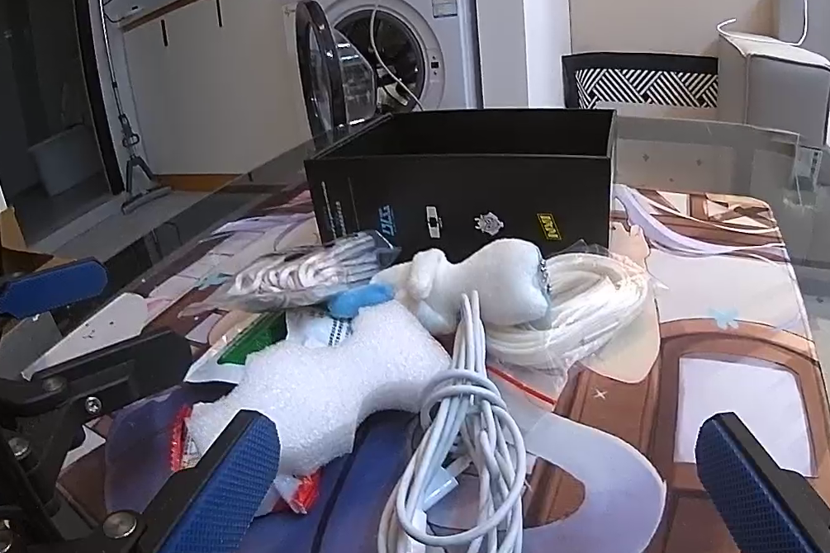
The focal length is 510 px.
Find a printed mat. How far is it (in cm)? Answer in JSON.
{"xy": [713, 391], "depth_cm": 19.6}
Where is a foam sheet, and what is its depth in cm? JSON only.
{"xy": [333, 391], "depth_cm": 15.4}
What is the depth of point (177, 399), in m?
0.212
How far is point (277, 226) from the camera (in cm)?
39.1
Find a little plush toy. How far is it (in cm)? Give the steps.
Location: (490, 284)
Edge pixels: (394, 299), (546, 277)
Size in pixels = sqrt((546 - 394)**2 + (299 - 277)**2) = 154 px
Physical size ~ 6.5 cm
Depth = focal length * physical size / size in pixels = 510 * 6.5 / 154 = 21.5 cm
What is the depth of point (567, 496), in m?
0.161
